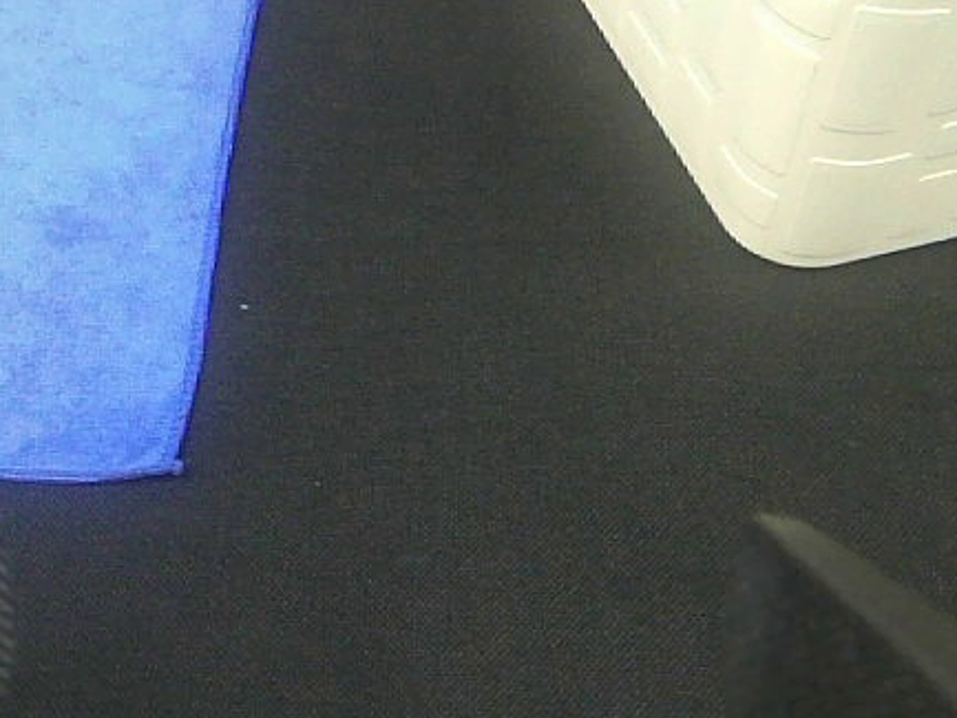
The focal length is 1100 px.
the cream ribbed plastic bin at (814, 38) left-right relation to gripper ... right
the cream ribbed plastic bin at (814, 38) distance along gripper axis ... 23 cm
